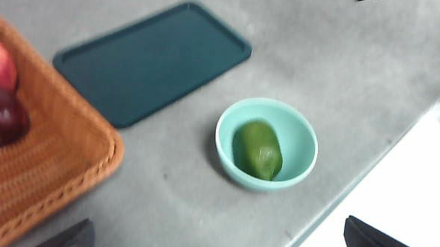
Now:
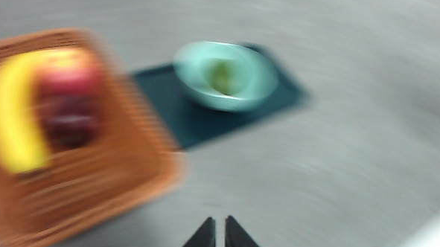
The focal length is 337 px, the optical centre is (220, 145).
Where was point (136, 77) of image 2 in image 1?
[63, 57]
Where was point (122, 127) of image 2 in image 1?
[56, 115]
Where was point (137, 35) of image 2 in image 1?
[56, 11]
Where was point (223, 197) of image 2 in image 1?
[179, 167]
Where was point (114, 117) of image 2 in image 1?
[45, 106]
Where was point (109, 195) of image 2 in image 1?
[56, 189]
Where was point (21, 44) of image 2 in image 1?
out of view
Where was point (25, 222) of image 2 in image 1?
out of view
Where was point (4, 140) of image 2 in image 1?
out of view
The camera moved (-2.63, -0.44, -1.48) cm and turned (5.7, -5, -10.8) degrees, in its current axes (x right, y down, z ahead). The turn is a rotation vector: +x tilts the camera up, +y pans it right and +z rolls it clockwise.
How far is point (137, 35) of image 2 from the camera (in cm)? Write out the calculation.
Same point in image 1: (56, 11)
Lens distortion: small
Without the rotation = (56, 11) rotated by (-5.7, 5, 10.8) degrees = (119, 29)
Parallax in x = 119 - 137 = -18 px
Pixels from centre = 119 - 220 = -101 px
Depth = (focal length · move right - pixels from centre · move ahead) / parallax = (337 · (-2.63) - (-101) · (-1.48)) / (-18) = (-886.31 - 149.48) / (-18) = -1035.79 / (-18) = 57.5 cm
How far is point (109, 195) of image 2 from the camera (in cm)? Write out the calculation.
Same point in image 1: (56, 189)
Lens distortion: small
Without the rotation = (56, 189) rotated by (-5.7, 5, 10.8) degrees = (81, 193)
Parallax in x = 81 - 109 = -28 px
Pixels from centre = 81 - 220 = -139 px
Depth = (focal length · move right - pixels from centre · move ahead) / parallax = (337 · (-2.63) - (-139) · (-1.48)) / (-28) = (-886.31 - 205.72) / (-28) = -1092.03 / (-28) = 39.0 cm
